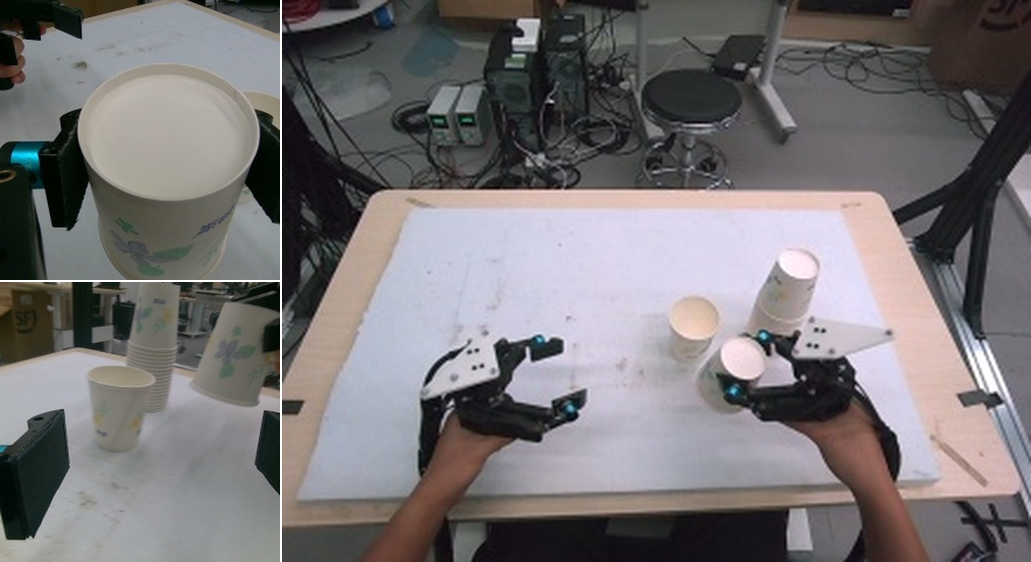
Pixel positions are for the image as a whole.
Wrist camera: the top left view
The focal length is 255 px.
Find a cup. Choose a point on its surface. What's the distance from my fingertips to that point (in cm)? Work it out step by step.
Where the fingertips would meet: at (163, 154), depth ≈ 11.2 cm
Cup: at (167, 152), depth ≈ 8.4 cm
Ahead = object depth − fingertip depth = 8.4 − 11.2 = -2.8 cm
Right of the fingertips ≈ -0.1 cm
Down from the fingertips ≈ -0.2 cm
Total distance = √(ahead² + right² + down²) = √((-2.8)² + (-0.1)² + (-0.2)²) = 2.8 cm
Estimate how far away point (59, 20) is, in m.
0.259
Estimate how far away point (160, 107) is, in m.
0.094
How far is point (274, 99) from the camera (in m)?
0.209
